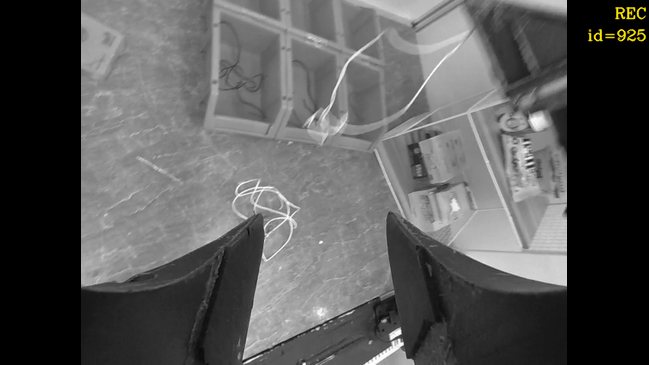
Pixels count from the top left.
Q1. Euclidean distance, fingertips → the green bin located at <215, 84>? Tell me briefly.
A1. Approximately 353mm.

